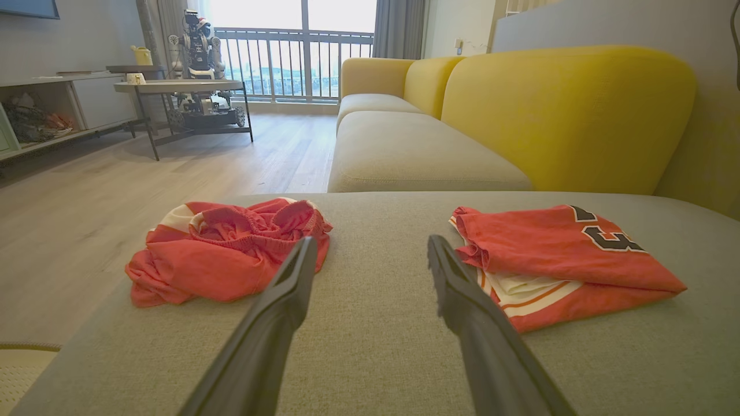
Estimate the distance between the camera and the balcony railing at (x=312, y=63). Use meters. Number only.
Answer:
3.69
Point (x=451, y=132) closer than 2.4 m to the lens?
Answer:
yep
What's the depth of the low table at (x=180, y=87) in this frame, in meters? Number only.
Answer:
1.75
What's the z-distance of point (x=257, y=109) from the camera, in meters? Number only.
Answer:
3.72
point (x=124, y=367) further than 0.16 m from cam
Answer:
yep
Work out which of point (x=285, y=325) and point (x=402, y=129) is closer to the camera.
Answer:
point (x=285, y=325)
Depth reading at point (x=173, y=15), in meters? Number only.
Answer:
2.98
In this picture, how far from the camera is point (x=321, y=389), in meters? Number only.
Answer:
0.21
